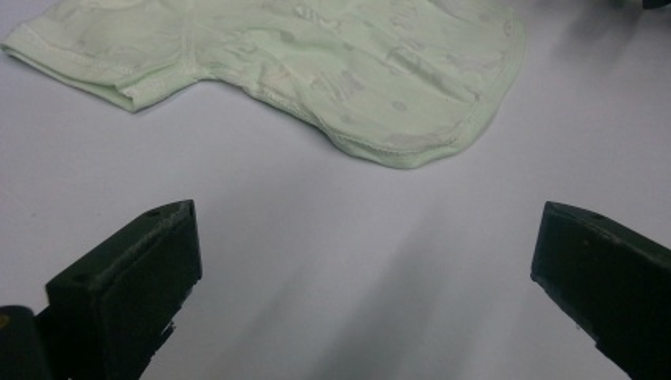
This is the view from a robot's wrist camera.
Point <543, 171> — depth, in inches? Close to 7.3 in.
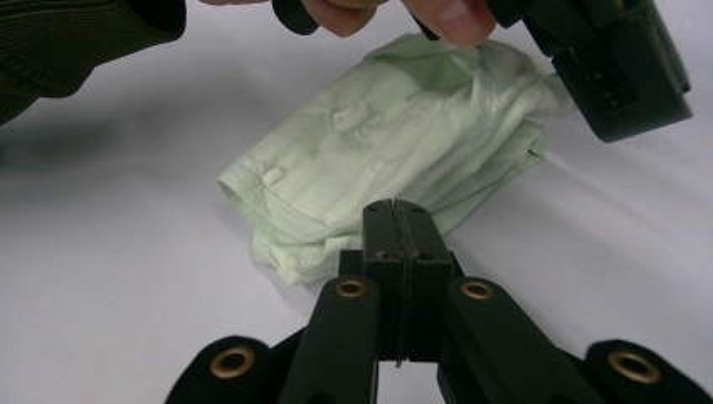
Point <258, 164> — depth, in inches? Close to 6.3 in.
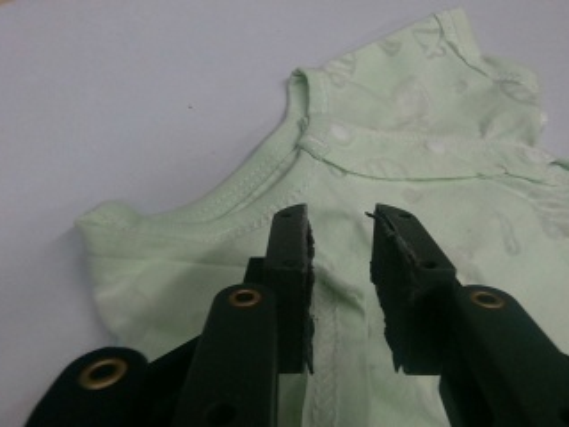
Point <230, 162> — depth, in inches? Close to 6.3 in.
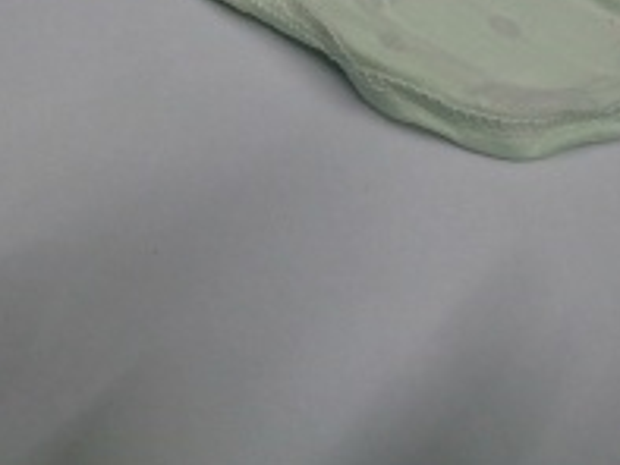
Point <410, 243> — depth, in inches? Close to 5.6 in.
